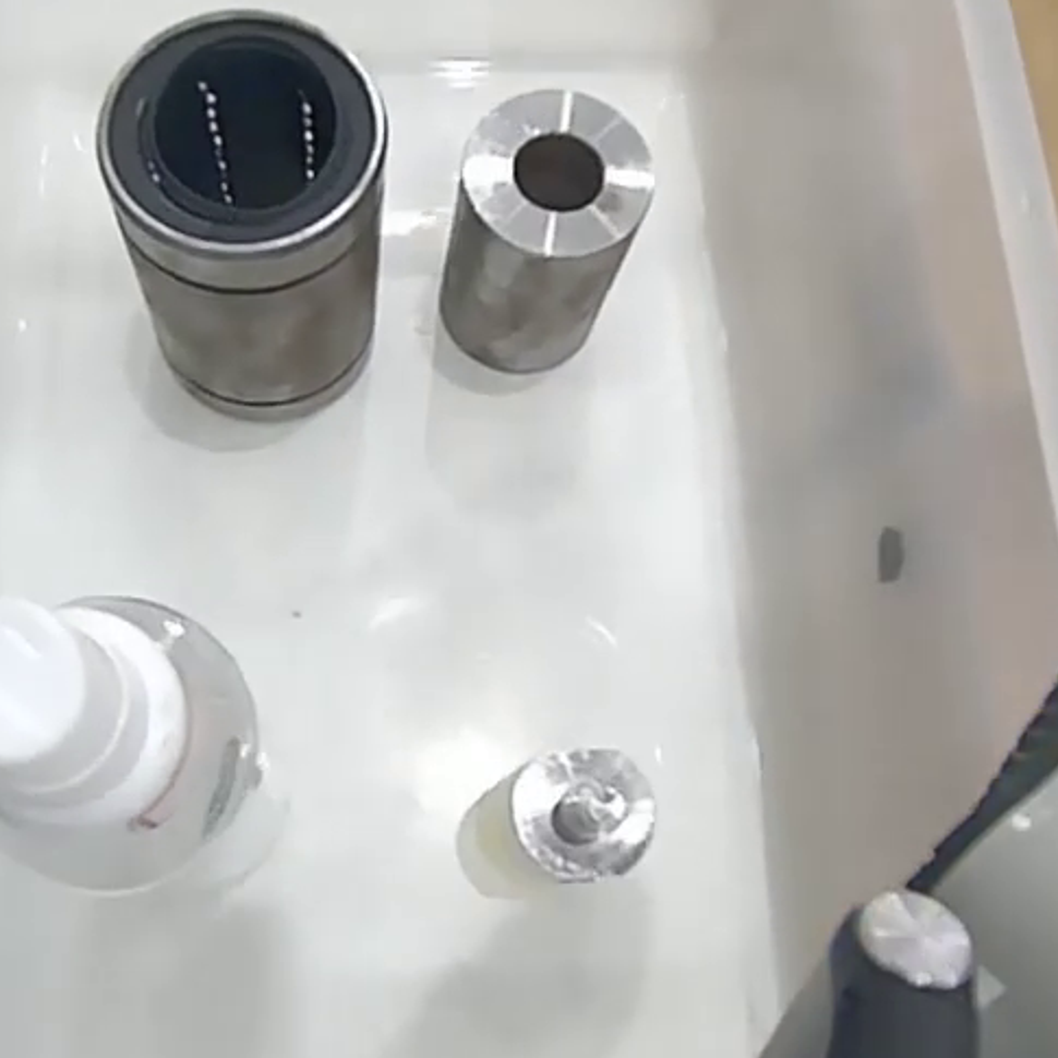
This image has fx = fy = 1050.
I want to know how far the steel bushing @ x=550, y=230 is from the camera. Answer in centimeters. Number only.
20.2

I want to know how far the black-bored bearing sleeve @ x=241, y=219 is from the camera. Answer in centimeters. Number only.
18.0

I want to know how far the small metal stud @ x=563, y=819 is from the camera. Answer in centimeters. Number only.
18.1

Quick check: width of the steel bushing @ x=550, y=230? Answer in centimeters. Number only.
3.6

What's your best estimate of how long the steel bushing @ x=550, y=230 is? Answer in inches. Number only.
2.4

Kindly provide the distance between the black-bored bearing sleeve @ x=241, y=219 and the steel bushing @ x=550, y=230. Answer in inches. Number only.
2.4

